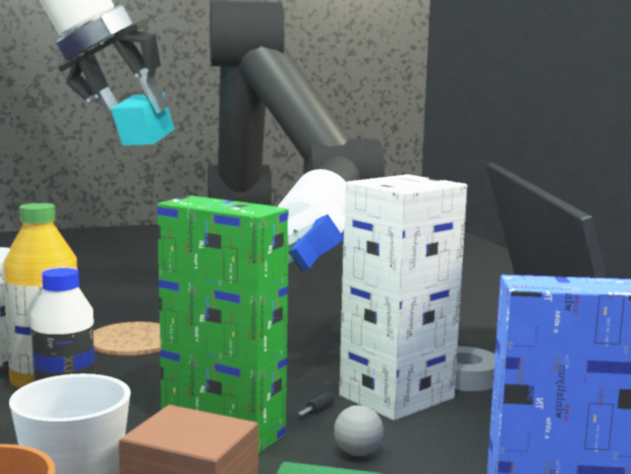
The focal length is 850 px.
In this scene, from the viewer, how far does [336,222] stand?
764mm

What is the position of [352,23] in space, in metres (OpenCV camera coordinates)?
(0.067, -0.385, 1.531)

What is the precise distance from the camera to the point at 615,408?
0.501 metres

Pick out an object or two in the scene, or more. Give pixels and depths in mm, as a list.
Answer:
- box (401, 292): 689 mm
- ball (358, 431): 630 mm
- bottle (61, 327): 701 mm
- cube (141, 121): 931 mm

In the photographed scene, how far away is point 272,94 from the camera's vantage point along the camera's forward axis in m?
0.904

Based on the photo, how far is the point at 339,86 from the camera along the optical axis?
154.8 centimetres

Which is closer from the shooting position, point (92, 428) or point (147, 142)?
point (92, 428)

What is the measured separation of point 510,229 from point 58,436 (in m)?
0.536

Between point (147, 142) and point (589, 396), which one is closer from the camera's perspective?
point (589, 396)

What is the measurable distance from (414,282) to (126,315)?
41.1 centimetres

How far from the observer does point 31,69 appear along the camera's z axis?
1.362 m

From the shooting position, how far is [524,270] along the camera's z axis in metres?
0.880

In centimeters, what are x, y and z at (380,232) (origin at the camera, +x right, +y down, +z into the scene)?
(5.3, -0.4, 69.5)

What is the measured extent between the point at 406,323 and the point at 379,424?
9.6 cm

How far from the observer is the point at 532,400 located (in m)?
0.503

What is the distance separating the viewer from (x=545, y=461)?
0.510 metres

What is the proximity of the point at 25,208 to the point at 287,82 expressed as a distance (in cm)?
30.8

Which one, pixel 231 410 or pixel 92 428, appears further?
pixel 231 410
